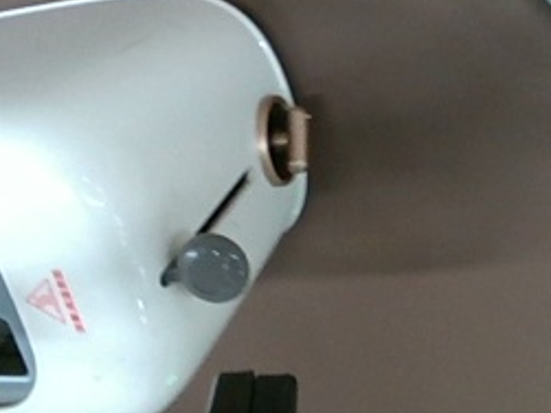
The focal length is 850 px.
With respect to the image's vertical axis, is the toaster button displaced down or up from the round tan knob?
Down

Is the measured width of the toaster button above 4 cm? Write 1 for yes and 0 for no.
0

